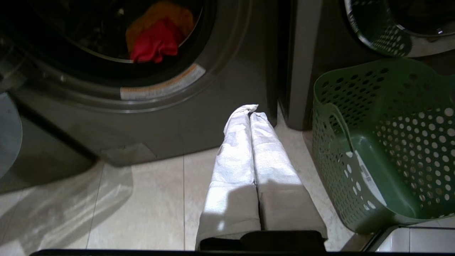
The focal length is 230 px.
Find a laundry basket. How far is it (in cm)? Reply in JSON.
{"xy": [391, 153], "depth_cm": 71.6}
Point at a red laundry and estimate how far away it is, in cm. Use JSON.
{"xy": [156, 42], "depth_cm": 62.2}
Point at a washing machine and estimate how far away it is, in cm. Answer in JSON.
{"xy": [160, 125], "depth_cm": 70.6}
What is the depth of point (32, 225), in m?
0.822
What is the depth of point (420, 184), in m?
0.625
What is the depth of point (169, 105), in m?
0.644
